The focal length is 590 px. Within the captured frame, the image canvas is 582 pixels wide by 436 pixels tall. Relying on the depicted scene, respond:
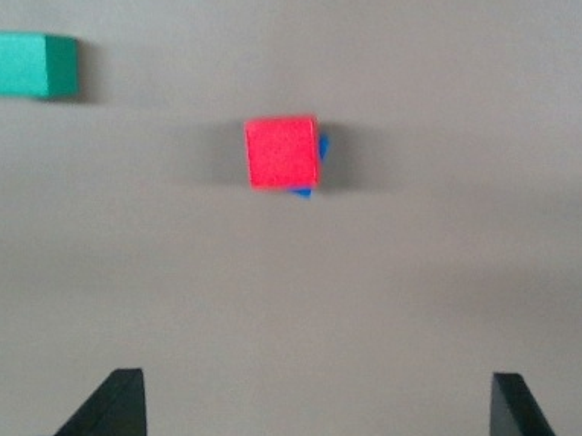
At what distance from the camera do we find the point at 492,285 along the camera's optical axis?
0.53 m

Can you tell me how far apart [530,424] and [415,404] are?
0.47 meters

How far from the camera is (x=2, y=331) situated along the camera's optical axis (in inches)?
23.47

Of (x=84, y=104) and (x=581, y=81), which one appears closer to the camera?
(x=581, y=81)

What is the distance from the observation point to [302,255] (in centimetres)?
54.6

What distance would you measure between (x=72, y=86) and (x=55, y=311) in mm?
212

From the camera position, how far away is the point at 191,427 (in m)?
0.60

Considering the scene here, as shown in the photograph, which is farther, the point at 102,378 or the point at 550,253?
the point at 102,378

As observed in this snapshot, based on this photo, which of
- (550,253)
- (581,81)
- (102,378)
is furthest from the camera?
(102,378)

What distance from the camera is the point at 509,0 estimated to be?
47.2cm

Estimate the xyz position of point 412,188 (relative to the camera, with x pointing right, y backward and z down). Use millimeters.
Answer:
(109, -520, -27)

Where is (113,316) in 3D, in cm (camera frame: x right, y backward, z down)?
(-16.3, -58.1, 9.0)

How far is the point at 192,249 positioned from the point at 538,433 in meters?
0.46

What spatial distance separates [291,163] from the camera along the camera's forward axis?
1.467ft

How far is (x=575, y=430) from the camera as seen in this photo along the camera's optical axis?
1.832 feet

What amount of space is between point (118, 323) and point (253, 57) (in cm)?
27.9

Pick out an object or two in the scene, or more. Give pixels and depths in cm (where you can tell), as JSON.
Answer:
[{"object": "red block", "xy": [282, 153], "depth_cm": 44.6}, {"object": "blue block", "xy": [325, 147]}]

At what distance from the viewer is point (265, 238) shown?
21.50 inches
